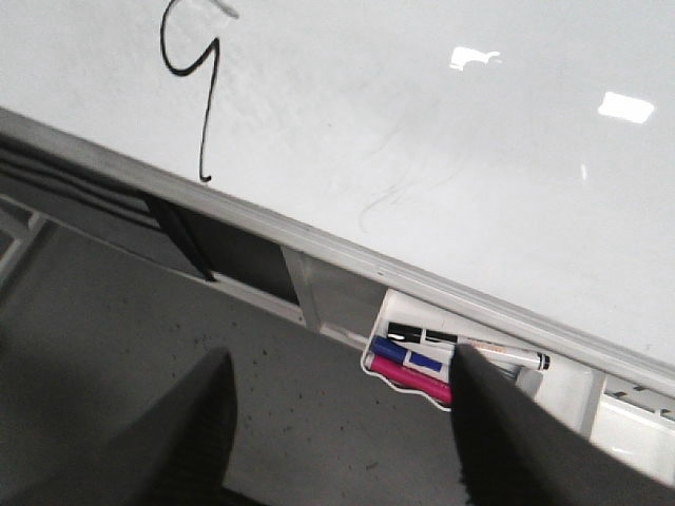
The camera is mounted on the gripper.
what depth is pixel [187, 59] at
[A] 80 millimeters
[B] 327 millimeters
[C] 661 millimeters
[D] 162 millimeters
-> B
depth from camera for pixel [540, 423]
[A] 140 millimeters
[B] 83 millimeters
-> B
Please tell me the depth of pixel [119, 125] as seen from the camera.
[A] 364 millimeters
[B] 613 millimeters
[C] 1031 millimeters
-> A
